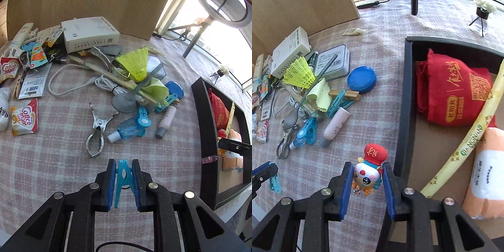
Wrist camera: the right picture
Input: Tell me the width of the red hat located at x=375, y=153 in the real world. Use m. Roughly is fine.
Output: 0.02 m
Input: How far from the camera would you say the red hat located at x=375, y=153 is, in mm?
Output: 124 mm
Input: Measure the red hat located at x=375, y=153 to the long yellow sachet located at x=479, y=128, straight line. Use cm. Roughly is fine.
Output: 12 cm
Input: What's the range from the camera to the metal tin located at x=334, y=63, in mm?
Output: 225 mm
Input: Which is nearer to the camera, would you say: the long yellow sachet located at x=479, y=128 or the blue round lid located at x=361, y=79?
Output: the long yellow sachet
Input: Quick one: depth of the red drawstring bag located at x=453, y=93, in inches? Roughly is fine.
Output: 5 in
